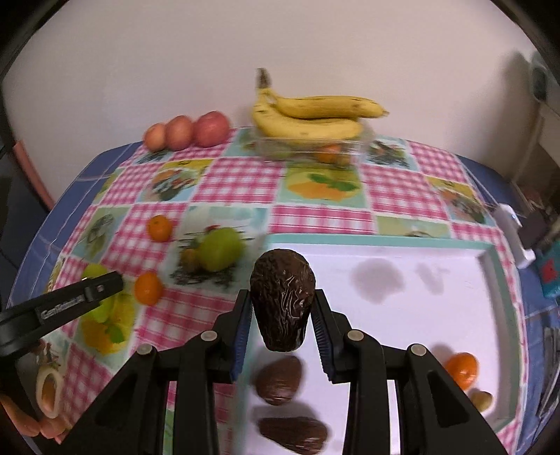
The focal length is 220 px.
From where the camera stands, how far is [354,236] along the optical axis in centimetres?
19.8

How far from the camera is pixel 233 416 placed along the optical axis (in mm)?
134

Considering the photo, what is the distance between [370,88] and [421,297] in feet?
1.238

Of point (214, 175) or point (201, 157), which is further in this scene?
point (201, 157)

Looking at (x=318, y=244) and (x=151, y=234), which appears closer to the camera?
(x=318, y=244)

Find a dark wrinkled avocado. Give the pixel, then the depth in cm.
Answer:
(282,299), 10.2 cm

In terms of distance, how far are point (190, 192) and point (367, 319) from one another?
285 mm

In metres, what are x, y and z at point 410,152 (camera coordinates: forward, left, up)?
(0.338, -0.257, 0.174)

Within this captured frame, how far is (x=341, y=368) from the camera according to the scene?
6.3cm

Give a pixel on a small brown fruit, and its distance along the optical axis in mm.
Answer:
(189, 257), 209 mm

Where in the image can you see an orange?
[462, 364]

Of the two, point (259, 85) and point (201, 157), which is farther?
point (201, 157)

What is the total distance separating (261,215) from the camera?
0.257 metres

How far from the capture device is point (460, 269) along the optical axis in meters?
0.188

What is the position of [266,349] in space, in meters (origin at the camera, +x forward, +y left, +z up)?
(0.168, 0.011, -0.093)

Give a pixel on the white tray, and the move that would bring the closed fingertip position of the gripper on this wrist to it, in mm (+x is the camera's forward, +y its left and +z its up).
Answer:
(413,308), offset (44, -131, -30)

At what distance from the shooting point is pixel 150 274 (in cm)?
19.3

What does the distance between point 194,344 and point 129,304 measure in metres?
0.198

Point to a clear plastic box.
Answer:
(315, 149)

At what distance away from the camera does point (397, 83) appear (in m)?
0.284

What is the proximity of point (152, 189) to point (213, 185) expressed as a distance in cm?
12.2

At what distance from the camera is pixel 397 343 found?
157 mm
